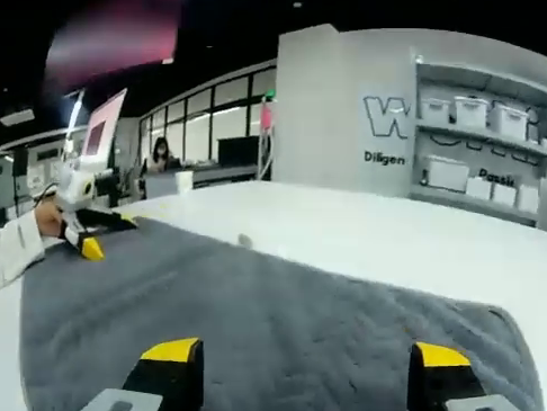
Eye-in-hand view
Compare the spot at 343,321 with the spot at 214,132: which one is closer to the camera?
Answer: The spot at 343,321
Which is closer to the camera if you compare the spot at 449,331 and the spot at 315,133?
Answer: The spot at 449,331
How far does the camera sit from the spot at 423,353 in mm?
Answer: Approximately 73 mm
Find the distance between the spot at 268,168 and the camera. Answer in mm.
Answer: Approximately 3024 mm
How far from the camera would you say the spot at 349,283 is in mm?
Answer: Approximately 238 mm
